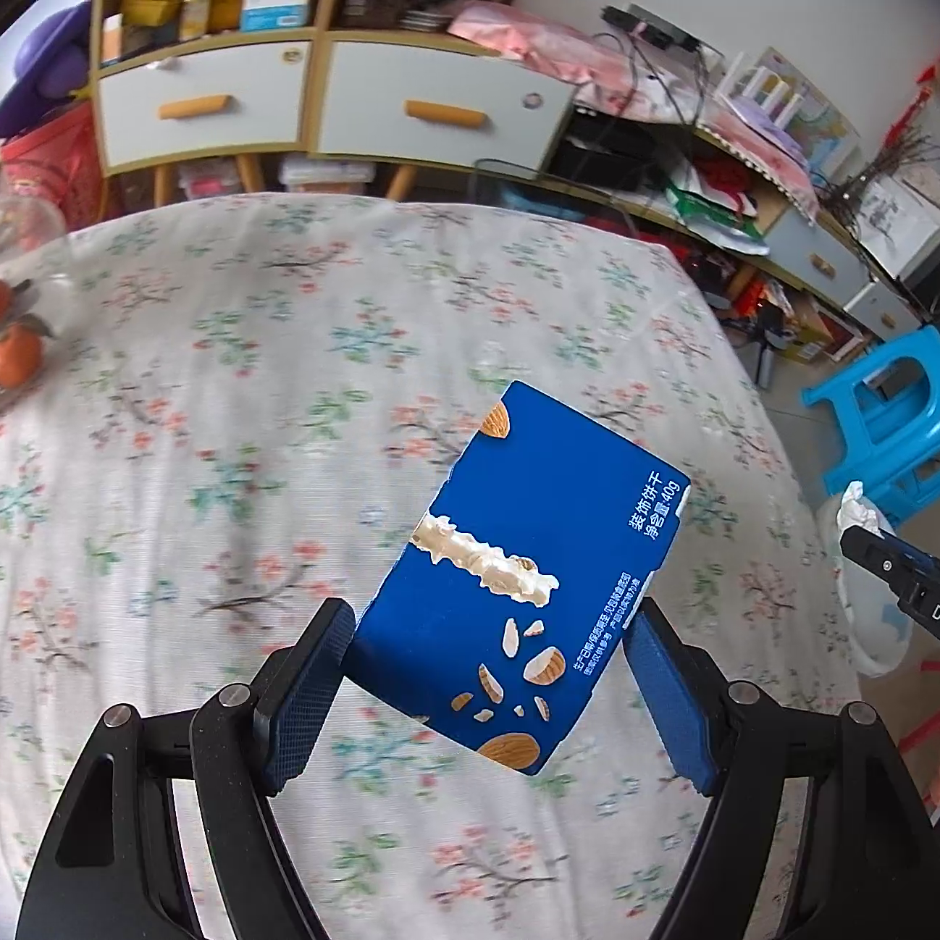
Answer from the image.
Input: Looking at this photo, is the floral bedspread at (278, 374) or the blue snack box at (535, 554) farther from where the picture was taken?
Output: floral bedspread
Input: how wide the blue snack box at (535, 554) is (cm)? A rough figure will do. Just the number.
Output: 5
